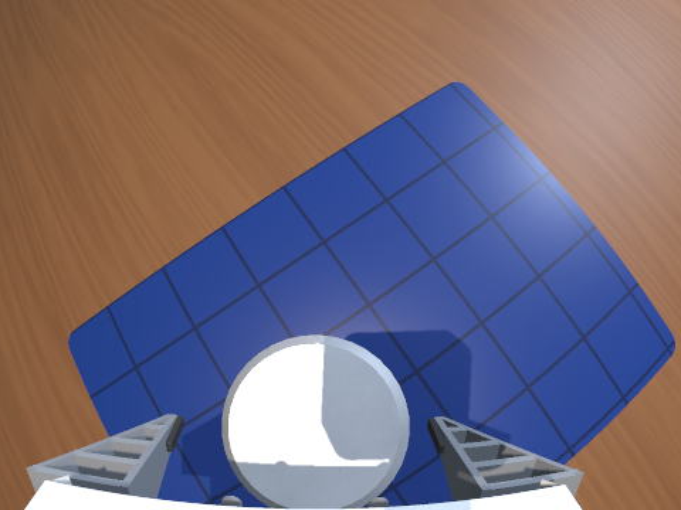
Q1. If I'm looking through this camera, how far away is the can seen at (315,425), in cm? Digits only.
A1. 16.2

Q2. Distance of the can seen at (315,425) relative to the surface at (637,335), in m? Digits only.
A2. 0.241

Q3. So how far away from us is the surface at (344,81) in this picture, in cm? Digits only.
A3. 34.2

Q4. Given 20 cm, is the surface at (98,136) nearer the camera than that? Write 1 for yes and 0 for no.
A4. 0

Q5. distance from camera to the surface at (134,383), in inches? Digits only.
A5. 11.0

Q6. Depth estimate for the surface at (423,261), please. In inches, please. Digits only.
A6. 11.5

